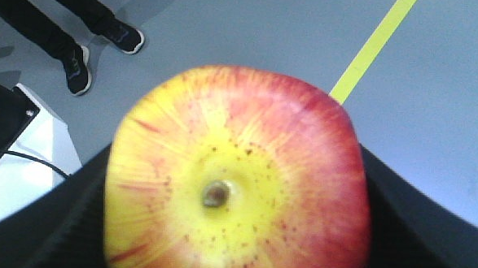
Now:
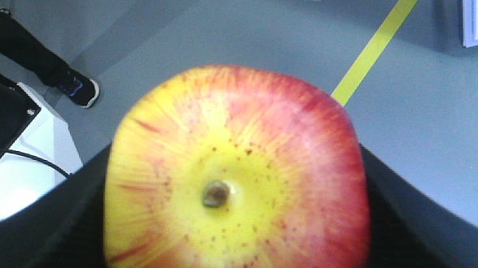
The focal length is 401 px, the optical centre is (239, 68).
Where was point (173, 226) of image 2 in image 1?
moved
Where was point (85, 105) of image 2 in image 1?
[133, 51]
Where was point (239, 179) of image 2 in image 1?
moved
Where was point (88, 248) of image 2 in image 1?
on the gripper
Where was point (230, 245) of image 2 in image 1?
moved
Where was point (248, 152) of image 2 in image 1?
moved
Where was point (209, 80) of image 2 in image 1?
moved
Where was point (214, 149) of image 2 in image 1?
moved
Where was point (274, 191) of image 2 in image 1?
moved
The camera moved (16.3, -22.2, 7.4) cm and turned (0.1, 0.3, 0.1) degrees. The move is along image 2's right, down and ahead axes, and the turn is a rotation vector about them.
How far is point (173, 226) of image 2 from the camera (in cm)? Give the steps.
Same point in image 1: it moved, so can't triangulate
Depth by eye ≈ 8.3 cm
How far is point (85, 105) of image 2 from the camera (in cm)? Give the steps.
Same point in image 1: (133, 51)
Lens distortion: small
Without the rotation = (133, 51) rotated by (-0.1, -0.3, -0.1) degrees = (131, 52)
Shift in y = 52 - 105 = -53 px
Pixels from centre = 52 - 68 = -16 px
Depth = (focal length × move down - pixels from centre × move ahead) / shift = (401 × (-22.2) - (-16) × 7.4) / (-53) = (-8902.2 - (-118.4)) / (-53) = -8783.8 / (-53) = 165.7 cm
